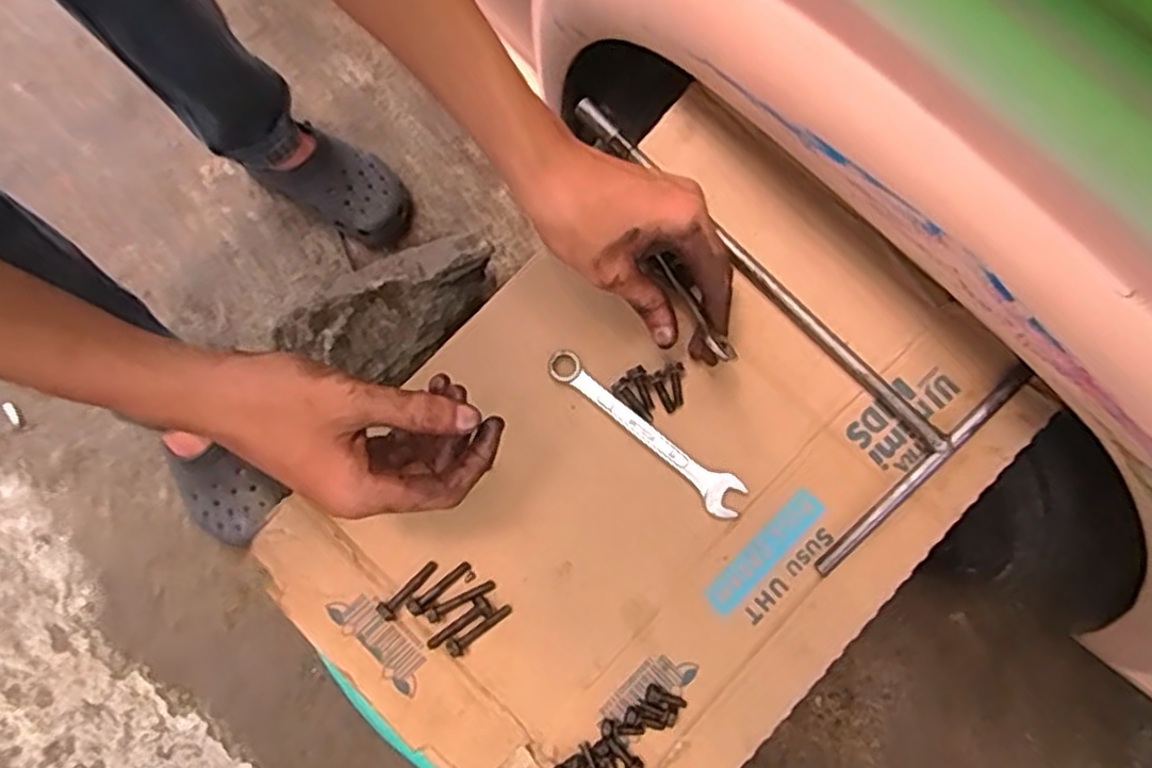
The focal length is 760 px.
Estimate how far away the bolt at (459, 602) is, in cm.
43.8
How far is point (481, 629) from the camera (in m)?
0.430
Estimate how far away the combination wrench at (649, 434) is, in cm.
45.1
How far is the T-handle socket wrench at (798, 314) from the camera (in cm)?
45.3
